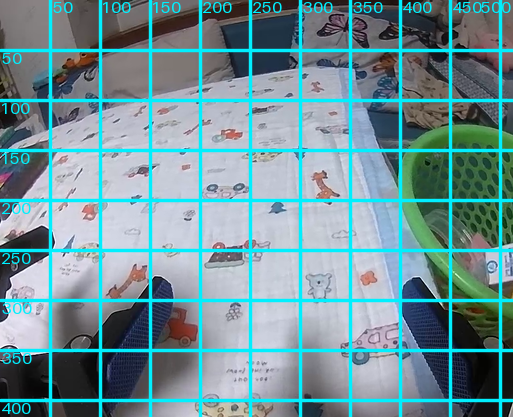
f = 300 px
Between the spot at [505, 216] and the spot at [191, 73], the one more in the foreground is the spot at [505, 216].
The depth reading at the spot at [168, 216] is 31.8 centimetres.
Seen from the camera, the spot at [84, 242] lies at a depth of 31.6 centimetres.
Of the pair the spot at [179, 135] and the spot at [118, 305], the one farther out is the spot at [179, 135].
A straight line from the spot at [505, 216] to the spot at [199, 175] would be 43.9 centimetres long.
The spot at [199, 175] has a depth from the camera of 36.5 centimetres.
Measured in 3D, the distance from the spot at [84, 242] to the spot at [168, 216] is 11.5 centimetres.
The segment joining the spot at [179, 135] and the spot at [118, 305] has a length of 29.6 centimetres.
